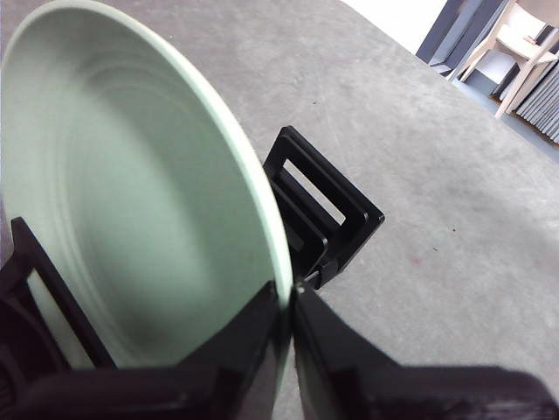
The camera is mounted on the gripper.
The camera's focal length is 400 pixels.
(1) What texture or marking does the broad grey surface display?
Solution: Mottled, with fine speckles
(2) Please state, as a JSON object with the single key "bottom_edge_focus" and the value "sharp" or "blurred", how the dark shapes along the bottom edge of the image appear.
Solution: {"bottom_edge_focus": "blurred"}
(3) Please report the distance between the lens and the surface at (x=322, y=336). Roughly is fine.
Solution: About 9 centimeters.
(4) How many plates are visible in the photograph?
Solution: There is one plate visible in the photograph.
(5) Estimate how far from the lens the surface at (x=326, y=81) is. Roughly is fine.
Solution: About 60 centimeters.
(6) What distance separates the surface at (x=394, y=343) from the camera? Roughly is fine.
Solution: About 34 centimeters.
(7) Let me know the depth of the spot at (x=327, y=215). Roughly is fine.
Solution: About 33 centimeters.
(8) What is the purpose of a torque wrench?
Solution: A torque wrench is used to tighten a fastener to a specified torque.
